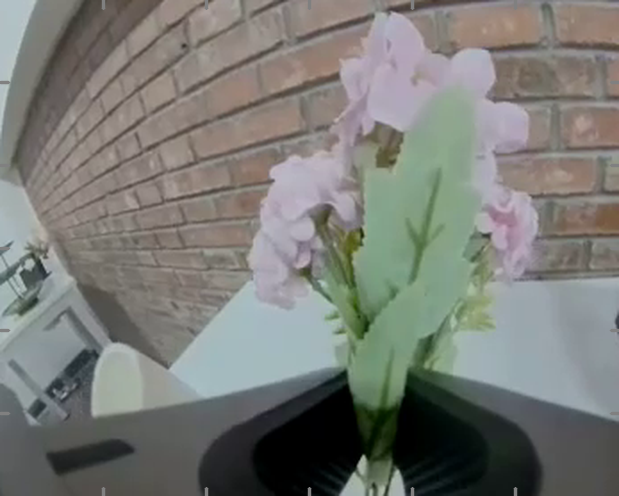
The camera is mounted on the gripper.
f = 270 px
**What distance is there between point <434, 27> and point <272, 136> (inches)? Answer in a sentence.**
I get 10.2 inches.

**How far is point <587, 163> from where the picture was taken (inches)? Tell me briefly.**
Roughly 7.7 inches.

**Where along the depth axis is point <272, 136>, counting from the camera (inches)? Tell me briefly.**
15.3 inches, roughly.

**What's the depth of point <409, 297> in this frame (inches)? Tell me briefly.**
Looks like 3.3 inches.

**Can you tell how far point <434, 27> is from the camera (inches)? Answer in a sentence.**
I'd estimate 8.6 inches.

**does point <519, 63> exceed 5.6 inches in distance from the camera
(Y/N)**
Y

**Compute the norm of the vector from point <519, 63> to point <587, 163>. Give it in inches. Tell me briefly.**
Around 5.7 inches.

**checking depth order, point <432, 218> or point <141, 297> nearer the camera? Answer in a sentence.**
It looks like point <432, 218> is nearer.

